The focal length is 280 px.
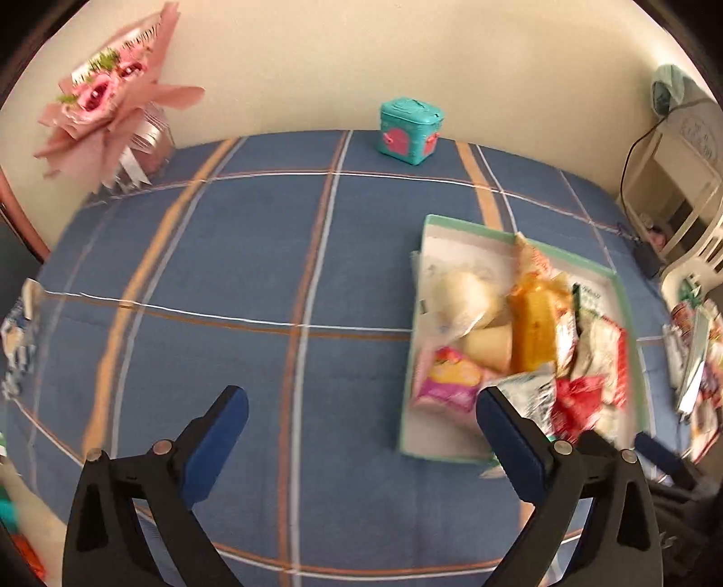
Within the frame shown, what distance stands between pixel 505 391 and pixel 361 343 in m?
0.126

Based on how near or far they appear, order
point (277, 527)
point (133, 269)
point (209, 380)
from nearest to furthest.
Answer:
point (277, 527) → point (209, 380) → point (133, 269)

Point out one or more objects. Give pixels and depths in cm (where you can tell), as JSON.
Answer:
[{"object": "pink bouquet", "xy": [108, 104]}, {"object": "teal toy box", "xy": [409, 131], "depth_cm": 32.5}]

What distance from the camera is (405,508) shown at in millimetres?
171

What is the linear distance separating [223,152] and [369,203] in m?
0.309

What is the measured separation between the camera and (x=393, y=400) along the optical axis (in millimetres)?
216

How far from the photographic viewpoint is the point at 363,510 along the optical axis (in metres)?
0.170

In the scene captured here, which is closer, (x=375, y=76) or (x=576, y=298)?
(x=576, y=298)

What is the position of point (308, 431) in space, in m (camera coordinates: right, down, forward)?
(-0.041, 0.095, 0.201)

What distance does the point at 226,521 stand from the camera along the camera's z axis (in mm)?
157

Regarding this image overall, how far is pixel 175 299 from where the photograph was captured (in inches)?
9.98

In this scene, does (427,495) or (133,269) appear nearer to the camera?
(427,495)

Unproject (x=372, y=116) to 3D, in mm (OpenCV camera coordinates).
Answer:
(22, -362, 428)

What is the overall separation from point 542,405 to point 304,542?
0.663ft

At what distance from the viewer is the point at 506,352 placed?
193mm

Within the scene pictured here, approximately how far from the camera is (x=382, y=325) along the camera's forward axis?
24.8 centimetres

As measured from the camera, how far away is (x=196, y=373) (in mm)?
218

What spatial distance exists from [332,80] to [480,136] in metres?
0.301
